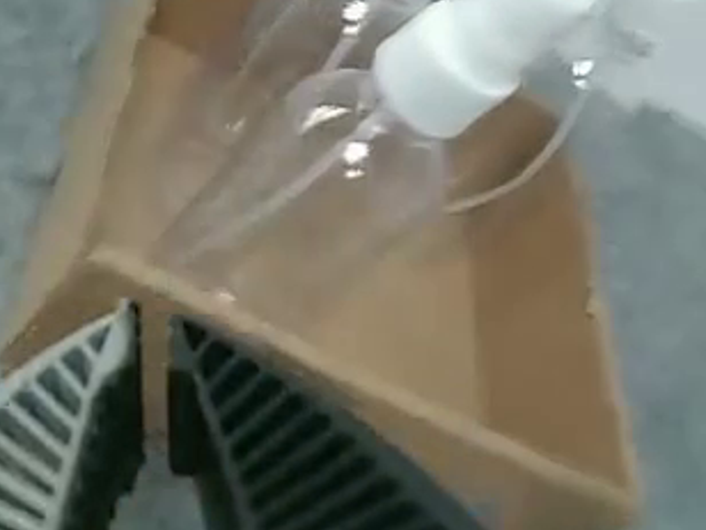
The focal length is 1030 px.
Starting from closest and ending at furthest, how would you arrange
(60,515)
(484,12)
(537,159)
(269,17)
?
(60,515) → (484,12) → (269,17) → (537,159)

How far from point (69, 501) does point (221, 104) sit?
210mm

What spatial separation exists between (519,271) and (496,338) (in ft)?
0.08

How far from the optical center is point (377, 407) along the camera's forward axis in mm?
229

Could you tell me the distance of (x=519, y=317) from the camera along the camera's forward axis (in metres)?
0.32

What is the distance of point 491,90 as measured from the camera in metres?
0.20

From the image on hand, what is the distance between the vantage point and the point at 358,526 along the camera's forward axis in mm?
96

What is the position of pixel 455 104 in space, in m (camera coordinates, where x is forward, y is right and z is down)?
(0.203, 0.020, -0.031)

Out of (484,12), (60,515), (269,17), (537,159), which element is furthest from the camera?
(537,159)

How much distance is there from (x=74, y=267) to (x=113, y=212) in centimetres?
7.8

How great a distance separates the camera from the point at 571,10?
0.624 ft

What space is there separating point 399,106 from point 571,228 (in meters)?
0.14

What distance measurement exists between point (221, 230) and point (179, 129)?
0.07m

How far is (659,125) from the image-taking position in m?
0.43

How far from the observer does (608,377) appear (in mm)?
287

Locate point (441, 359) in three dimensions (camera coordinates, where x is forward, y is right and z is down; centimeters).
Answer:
(31.1, 2.6, 2.7)

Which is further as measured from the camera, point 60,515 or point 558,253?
point 558,253

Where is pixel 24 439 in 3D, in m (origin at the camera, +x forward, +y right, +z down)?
(0.104, -0.033, 0.018)

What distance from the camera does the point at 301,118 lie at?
0.23m

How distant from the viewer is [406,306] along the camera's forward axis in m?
0.32

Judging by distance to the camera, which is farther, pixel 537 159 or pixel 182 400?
pixel 537 159

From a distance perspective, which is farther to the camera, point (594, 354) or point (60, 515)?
point (594, 354)

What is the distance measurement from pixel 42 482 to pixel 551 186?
26.8cm
